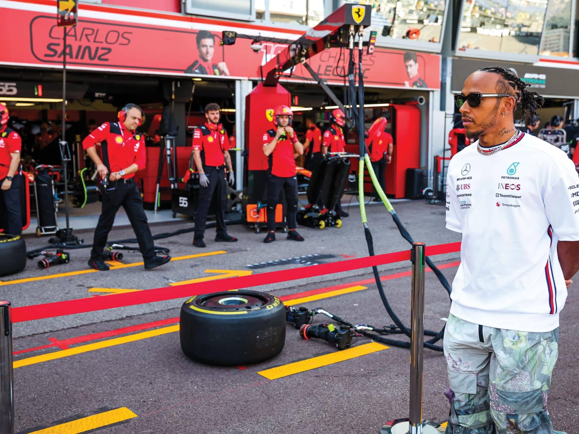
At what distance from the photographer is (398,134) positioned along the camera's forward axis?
1669 centimetres

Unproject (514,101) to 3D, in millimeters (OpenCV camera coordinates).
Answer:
(893, -457, 2371)

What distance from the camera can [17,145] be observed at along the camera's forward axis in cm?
914

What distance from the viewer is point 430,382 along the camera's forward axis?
13.6ft

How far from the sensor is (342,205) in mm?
15491

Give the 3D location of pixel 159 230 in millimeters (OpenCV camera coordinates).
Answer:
(-2404, 254, 11191)

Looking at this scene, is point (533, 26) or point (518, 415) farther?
point (533, 26)

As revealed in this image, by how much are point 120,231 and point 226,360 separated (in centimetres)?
719

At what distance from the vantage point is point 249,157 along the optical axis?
1128cm

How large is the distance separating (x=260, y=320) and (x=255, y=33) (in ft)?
33.3

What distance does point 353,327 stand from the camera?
5.13m

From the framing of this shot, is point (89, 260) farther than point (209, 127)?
No

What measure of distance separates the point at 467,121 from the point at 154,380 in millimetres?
2861

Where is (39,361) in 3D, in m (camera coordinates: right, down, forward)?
(-1.88, 1.08, 4.56)

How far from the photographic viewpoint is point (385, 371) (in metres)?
4.35

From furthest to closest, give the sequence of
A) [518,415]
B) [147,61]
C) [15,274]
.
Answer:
[147,61], [15,274], [518,415]

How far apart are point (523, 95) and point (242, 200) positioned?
9893mm

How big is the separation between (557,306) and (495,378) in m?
0.37

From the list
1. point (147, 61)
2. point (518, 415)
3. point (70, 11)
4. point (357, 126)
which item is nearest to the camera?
point (518, 415)

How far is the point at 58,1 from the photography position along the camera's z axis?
29.8ft

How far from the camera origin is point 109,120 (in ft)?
75.1

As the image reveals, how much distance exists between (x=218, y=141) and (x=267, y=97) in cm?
203

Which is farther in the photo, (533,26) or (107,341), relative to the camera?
(533,26)
